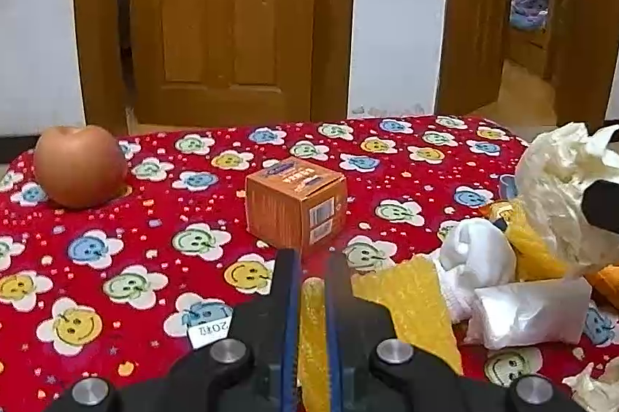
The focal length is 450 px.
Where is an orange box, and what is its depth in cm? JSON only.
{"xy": [293, 200], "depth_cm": 26.1}
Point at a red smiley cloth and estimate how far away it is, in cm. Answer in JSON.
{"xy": [42, 296], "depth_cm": 21.7}
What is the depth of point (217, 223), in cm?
30.9
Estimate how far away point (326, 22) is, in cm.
156.7
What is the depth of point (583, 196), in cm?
15.7
